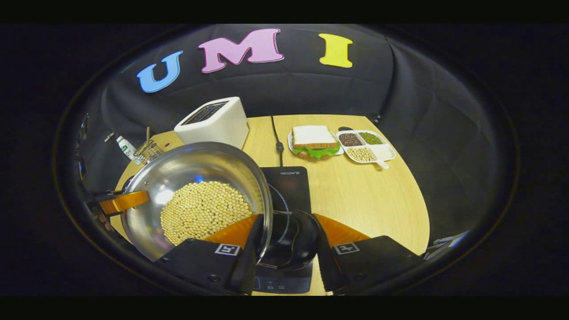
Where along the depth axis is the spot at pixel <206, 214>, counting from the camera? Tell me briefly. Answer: Looks like 6.6 inches.
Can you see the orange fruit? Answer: no
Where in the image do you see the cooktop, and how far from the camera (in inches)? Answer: <291, 182>, 8.9 inches
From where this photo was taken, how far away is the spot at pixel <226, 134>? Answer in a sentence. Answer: That's 10.1 inches.
